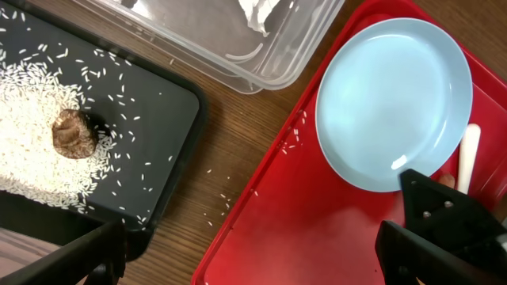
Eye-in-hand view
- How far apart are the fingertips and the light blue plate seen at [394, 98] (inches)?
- 10 in.
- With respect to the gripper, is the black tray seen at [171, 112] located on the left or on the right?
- Left.
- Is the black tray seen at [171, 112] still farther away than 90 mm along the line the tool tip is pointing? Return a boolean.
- True
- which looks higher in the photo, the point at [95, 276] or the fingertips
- The fingertips.
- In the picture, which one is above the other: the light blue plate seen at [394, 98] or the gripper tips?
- The light blue plate seen at [394, 98].
